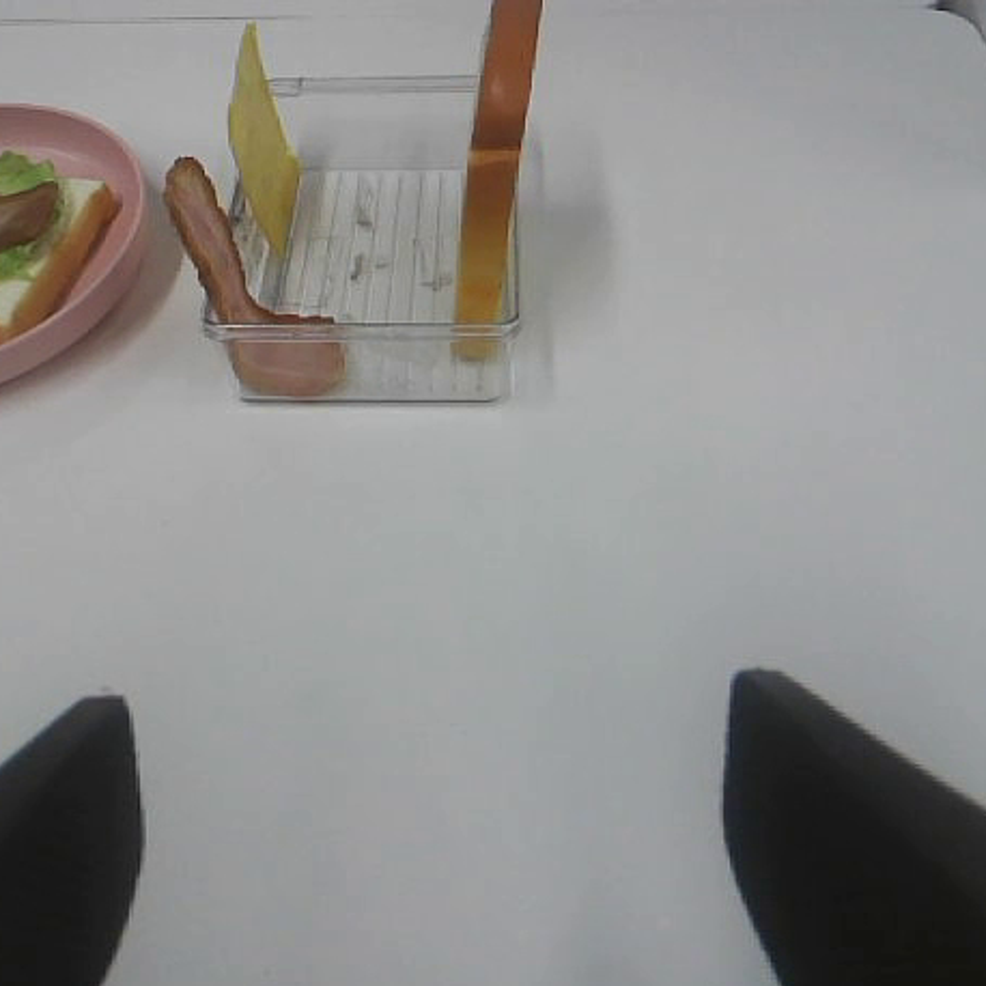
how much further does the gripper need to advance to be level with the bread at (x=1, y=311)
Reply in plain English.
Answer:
Only counting the approach direction, the bread at (x=1, y=311) is forward of the fingertip plane by 38.0 cm.
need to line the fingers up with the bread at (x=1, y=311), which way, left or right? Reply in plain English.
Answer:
Relative to my fingers, the bread at (x=1, y=311) is on my left.
